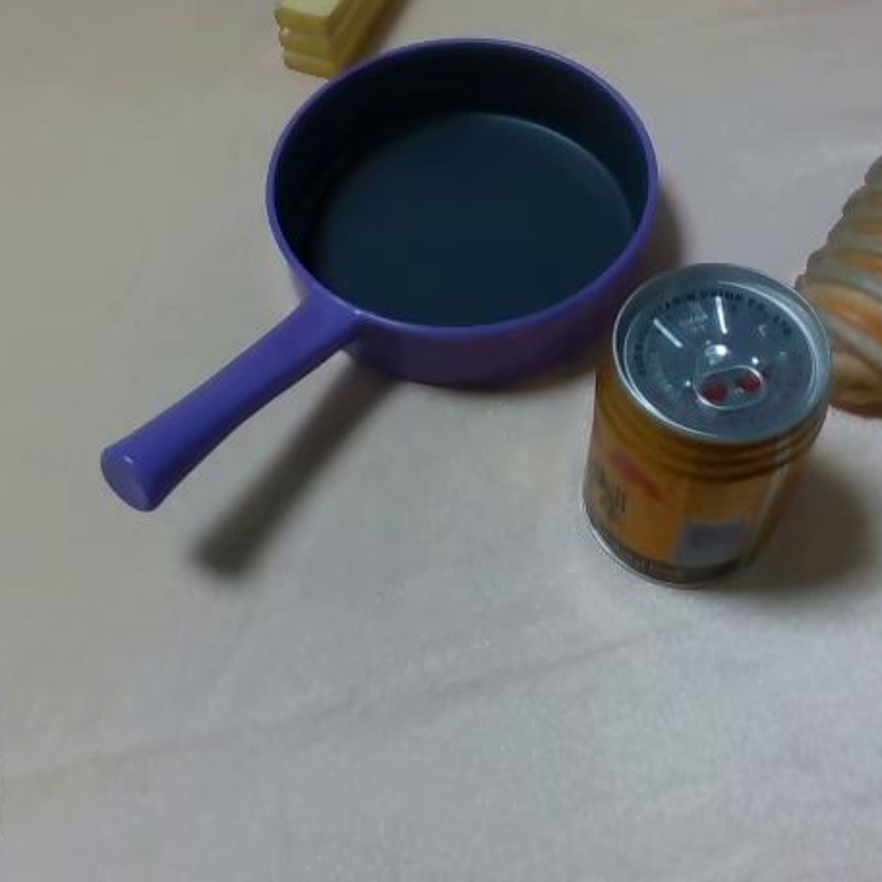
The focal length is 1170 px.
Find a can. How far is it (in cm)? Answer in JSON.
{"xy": [714, 370], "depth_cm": 32.8}
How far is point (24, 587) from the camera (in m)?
0.399
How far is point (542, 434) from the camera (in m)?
0.419
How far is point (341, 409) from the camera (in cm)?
43.0
